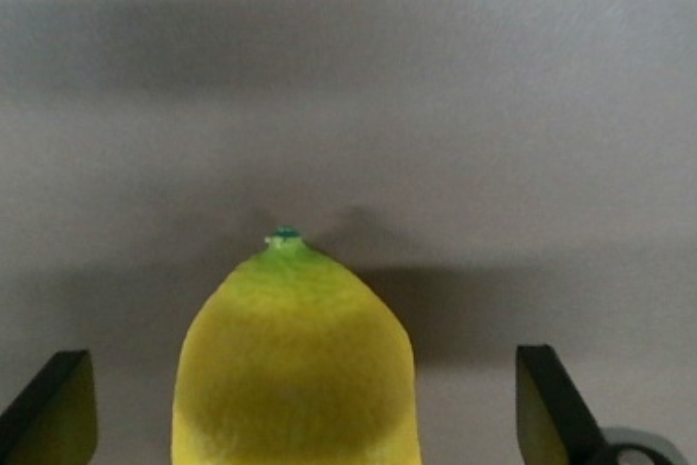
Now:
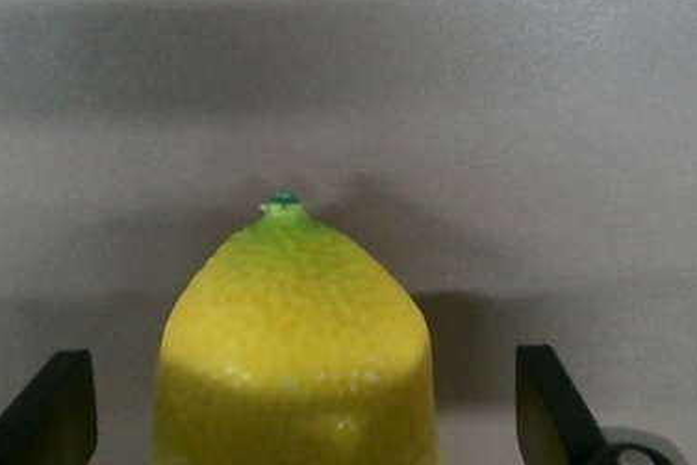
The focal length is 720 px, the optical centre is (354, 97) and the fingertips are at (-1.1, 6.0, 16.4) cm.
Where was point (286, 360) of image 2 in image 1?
[287, 373]
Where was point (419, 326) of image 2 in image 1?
[404, 344]
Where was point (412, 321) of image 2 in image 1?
[397, 339]
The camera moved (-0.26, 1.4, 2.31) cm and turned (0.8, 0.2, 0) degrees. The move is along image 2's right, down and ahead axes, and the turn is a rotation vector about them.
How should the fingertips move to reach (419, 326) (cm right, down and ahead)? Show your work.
Match in image 1: (404, 344)
Lens distortion: small
With the camera's turn undone = (404, 344) rotated by (-0.8, -0.2, 0) degrees = (402, 355)
Parallax in y = 355 - 326 = 29 px
Pixels from centre = 355 - 97 = 258 px
Depth = (focal length * move down - pixels from centre * move ahead) / parallax = (720 * 1.4 - 258 * 2.31) / 29 = (1008 - 595.98) / 29 = 412.02 / 29 = 14.2 cm
Right of the camera = (x - centre x) * depth / focal length = (419 - 354) * 14.2 / 720 = 1.3 cm
Down from the camera = (y - centre y) * depth / focal length = (326 - 97) * 14.2 / 720 = 4.5 cm
Offset = (right, down, depth) - fingertips = (1.3, 4.5, 14.2) - (-1.1, 6.0, 16.4) = (2.4, -1.5, -2.2) cm
Would closing now pinch that exact spot? maybe
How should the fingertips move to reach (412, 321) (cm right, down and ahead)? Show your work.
Match in image 1: (397, 339)
Lens distortion: small
With the camera's turn undone = (397, 339) rotated by (-0.8, -0.2, 0) degrees = (395, 350)
Parallax in y = 350 - 321 = 29 px
Pixels from centre = 350 - 97 = 253 px
Depth = (focal length * move down - pixels from centre * move ahead) / parallax = (720 * 1.4 - 253 * 2.31) / 29 = (1008 - 584.43) / 29 = 423.57 / 29 = 14.6 cm
Right of the camera = (x - centre x) * depth / focal length = (412 - 354) * 14.6 / 720 = 1.2 cm
Down from the camera = (y - centre y) * depth / focal length = (321 - 97) * 14.6 / 720 = 4.5 cm
Offset = (right, down, depth) - fingertips = (1.2, 4.5, 14.6) - (-1.1, 6.0, 16.4) = (2.3, -1.5, -1.8) cm
Would closing now pinch that exact spot? maybe
